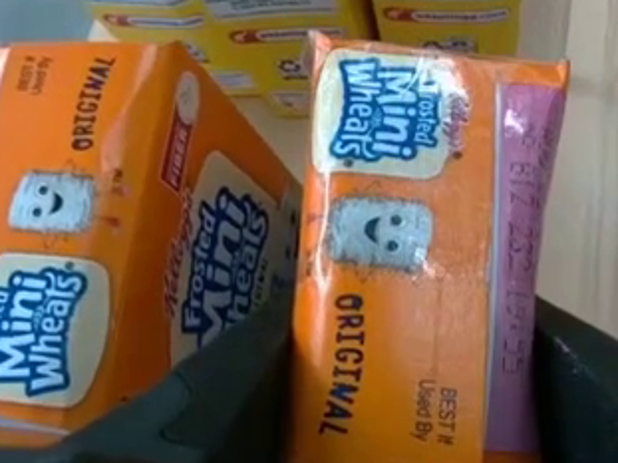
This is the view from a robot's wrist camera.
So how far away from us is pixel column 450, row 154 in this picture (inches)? around 3.6in
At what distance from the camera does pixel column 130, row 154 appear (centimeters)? around 11.4cm
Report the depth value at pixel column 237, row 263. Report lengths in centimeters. around 15.1cm
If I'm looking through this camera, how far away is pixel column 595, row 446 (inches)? around 2.8in
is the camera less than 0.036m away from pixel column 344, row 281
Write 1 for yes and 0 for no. 0
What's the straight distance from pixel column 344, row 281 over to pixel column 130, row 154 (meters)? around 0.049m
